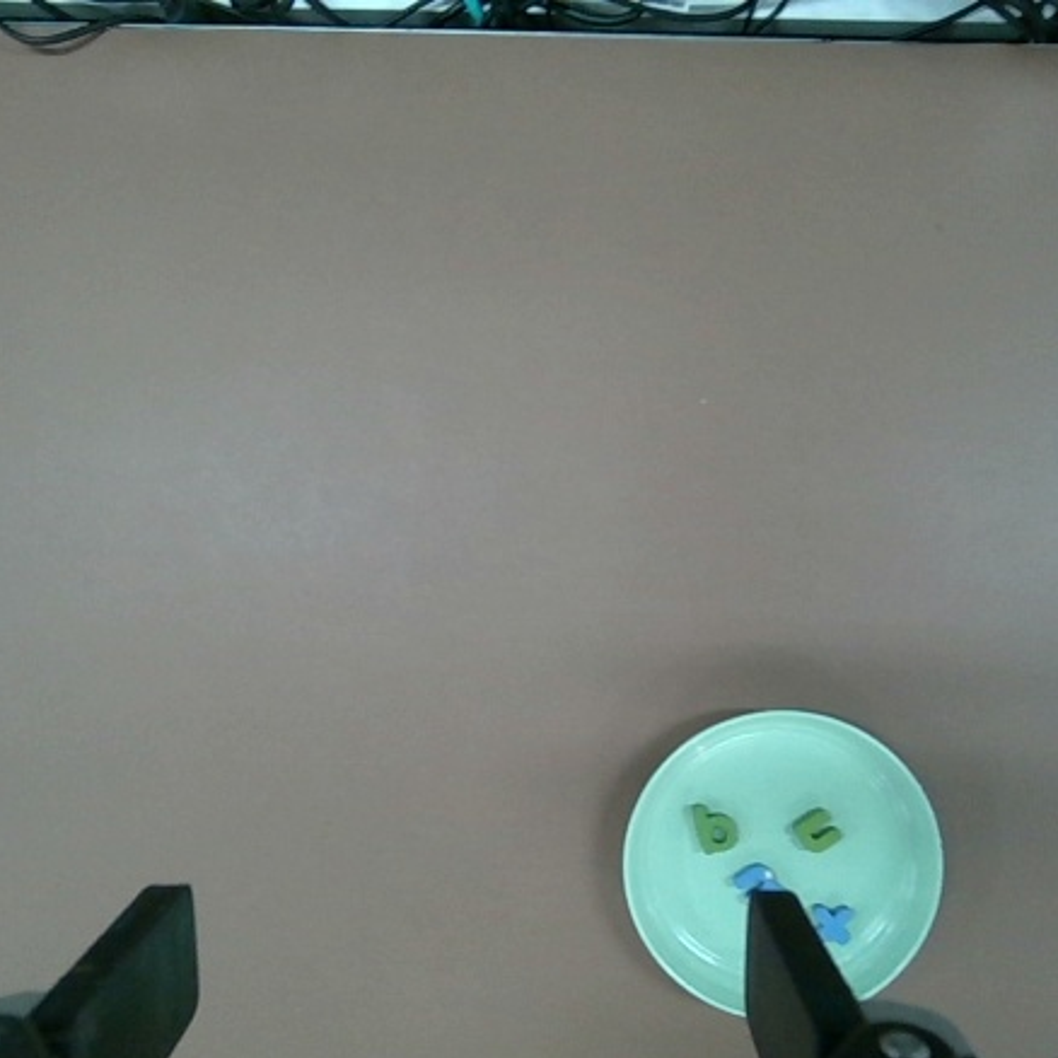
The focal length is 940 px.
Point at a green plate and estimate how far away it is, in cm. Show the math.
Pixel: (798, 803)
Edges: (623, 879), (937, 838)
Span in the image = sqrt((937 - 623)**2 + (879 - 838)**2) = 317 px
Real span ~ 20.0 cm
Depth = focal length * real span / span in the image = 940 * 20.0 / 317 = 59.3 cm
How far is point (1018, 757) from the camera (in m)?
0.611
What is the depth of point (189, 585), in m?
0.631
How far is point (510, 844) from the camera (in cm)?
62.6
